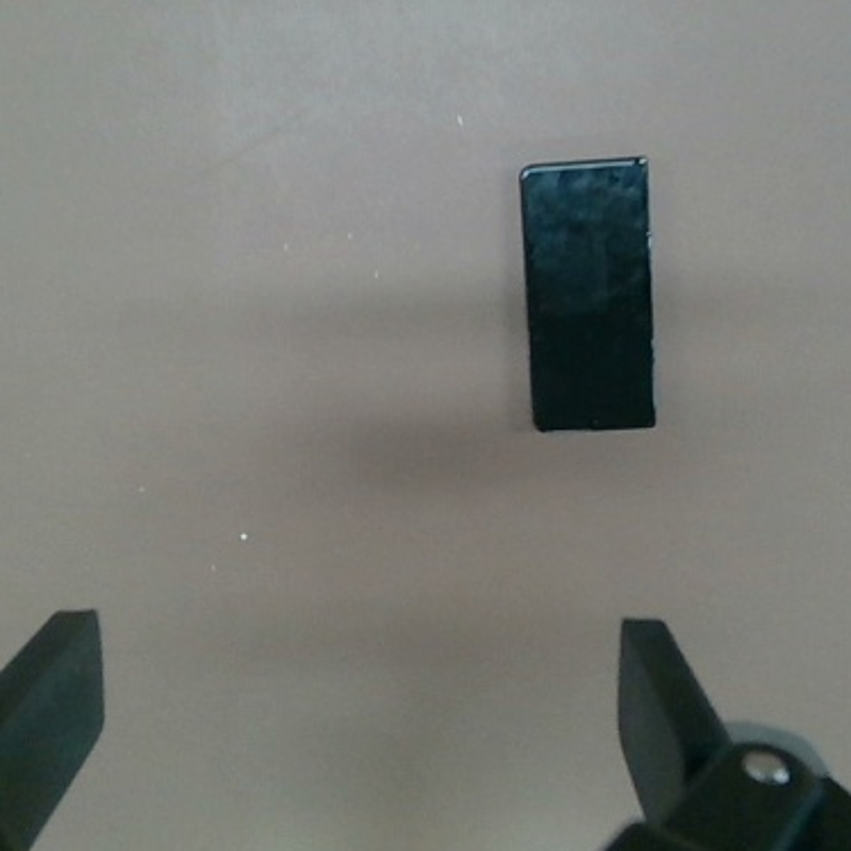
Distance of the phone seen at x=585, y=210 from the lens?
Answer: 502 millimetres
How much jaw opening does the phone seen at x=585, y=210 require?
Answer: 71 millimetres
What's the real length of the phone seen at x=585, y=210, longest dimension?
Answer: 156 millimetres
